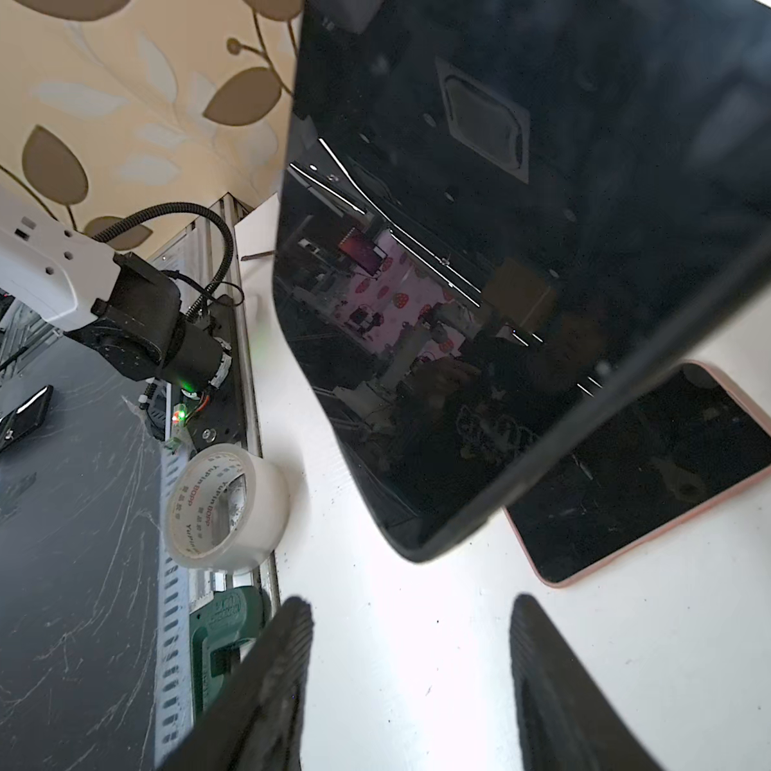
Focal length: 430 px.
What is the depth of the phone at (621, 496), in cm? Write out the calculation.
Actual size ≈ 15.1 cm
Edges: (532, 564), (749, 401)
Size in pixels = √((749 - 532)² + (564 - 401)²) = 271 px
Distance from the camera = focal length · actual size / size in pixels = 430 · 15.1 / 271 = 24.0 cm
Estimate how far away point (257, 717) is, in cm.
6.7
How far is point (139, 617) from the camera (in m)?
0.40
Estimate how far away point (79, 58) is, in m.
0.50
